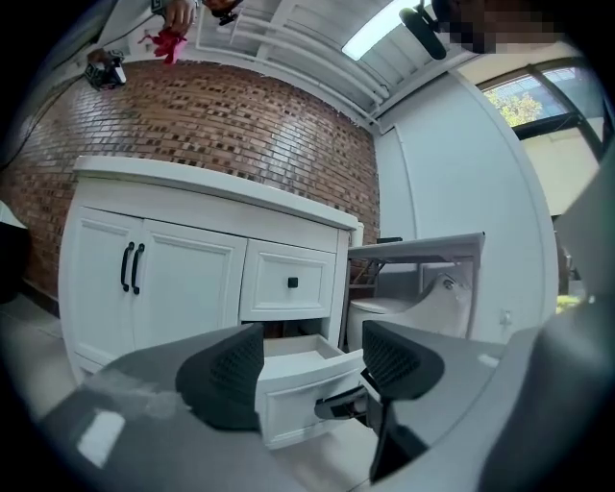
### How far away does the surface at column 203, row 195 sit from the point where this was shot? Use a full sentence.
The depth of the surface at column 203, row 195 is 31.5 cm.

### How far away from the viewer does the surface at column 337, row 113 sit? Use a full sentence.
The depth at the surface at column 337, row 113 is 118.0 cm.

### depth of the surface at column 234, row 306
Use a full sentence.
By my estimate, the surface at column 234, row 306 is 33.3 cm from the camera.

